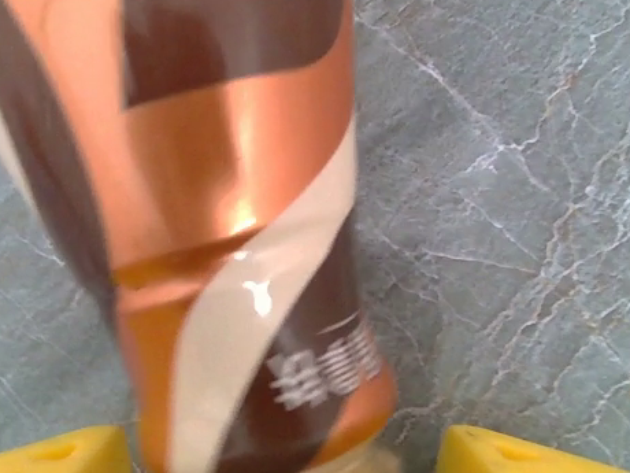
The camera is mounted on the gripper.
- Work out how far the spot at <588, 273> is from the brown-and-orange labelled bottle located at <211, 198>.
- roughly 7.0 cm
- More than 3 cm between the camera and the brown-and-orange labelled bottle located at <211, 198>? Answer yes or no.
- yes
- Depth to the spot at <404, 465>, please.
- roughly 9.5 cm
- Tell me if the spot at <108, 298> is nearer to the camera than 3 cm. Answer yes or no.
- no
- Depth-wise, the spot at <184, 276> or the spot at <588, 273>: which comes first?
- the spot at <184, 276>
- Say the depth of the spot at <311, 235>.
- roughly 6.5 cm
